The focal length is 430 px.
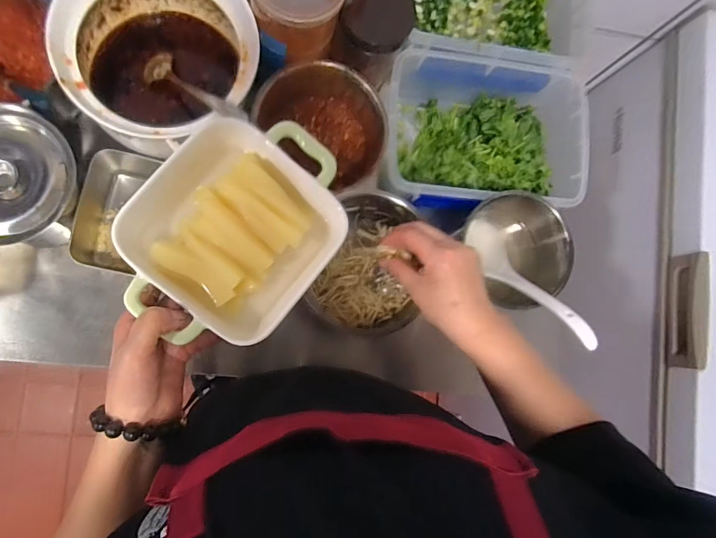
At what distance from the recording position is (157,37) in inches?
19.62

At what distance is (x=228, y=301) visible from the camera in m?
0.347

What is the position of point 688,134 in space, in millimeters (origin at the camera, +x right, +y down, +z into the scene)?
(464, -186, 678)

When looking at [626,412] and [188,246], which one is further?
[626,412]

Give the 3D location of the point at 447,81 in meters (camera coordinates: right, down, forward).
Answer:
(0.117, -0.250, 0.617)

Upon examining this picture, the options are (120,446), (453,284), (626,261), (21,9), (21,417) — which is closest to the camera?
(120,446)

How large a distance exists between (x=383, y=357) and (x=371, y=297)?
0.748 ft

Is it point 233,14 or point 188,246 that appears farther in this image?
point 233,14

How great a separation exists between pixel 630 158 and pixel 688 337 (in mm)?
304

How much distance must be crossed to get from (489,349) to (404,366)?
1.138 ft

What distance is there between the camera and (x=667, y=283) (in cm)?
68.0

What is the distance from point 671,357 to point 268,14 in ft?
2.250

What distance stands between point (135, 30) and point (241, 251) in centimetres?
34.3

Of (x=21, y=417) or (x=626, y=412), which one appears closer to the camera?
(x=626, y=412)

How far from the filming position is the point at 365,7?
531 millimetres

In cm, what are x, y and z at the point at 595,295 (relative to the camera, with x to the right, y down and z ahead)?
(40.7, 5.1, 79.1)

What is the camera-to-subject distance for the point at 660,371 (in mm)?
657

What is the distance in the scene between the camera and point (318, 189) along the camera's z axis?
36.2cm

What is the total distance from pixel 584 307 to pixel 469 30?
0.496 metres

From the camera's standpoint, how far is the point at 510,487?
0.231 metres

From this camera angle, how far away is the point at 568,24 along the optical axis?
0.671 metres

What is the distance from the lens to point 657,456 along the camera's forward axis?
24.46 inches

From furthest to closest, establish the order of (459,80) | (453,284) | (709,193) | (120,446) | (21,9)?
(709,193), (459,80), (21,9), (453,284), (120,446)
